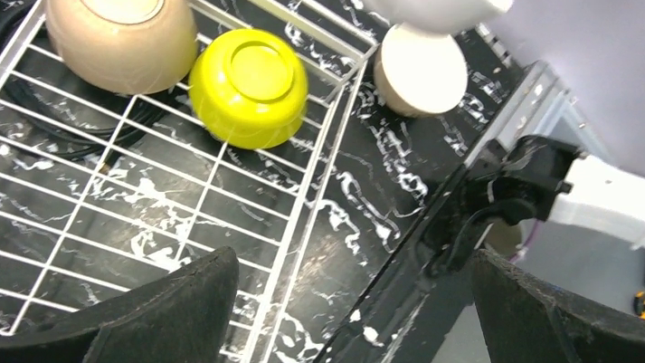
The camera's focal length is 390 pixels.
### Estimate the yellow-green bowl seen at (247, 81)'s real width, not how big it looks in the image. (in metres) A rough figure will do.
0.10

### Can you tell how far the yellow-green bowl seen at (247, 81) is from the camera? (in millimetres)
333

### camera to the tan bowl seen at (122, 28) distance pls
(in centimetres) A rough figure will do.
29

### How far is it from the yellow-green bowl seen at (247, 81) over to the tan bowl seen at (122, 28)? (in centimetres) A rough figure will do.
10

